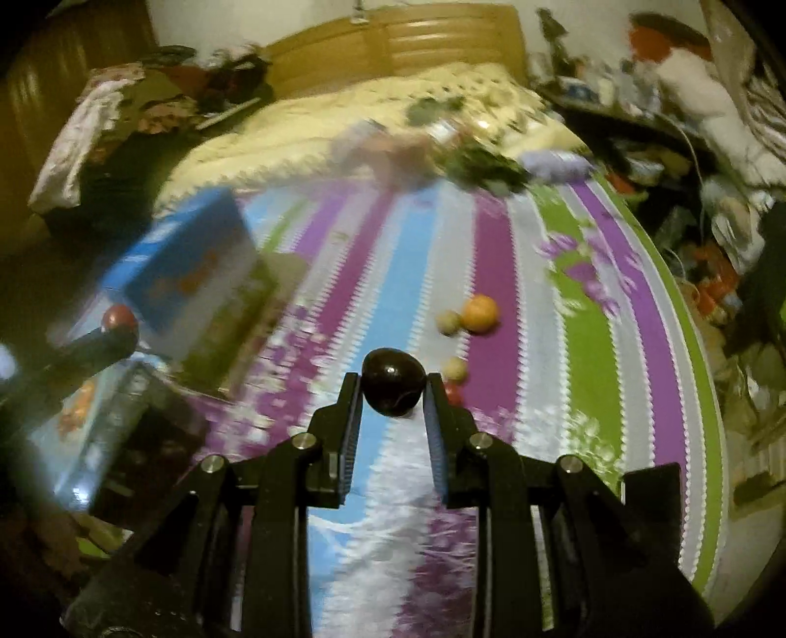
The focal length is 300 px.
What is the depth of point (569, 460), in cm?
6.5
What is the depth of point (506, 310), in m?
0.33
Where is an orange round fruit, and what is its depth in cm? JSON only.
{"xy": [481, 313], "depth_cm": 31.0}
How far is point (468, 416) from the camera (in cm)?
9.2
